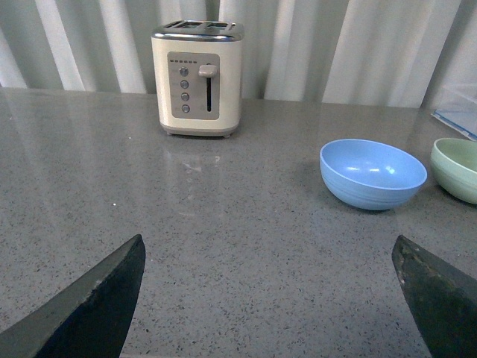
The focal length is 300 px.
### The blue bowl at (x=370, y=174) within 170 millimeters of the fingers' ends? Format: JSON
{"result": false}

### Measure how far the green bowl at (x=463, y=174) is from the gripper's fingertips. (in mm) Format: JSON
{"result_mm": 400}

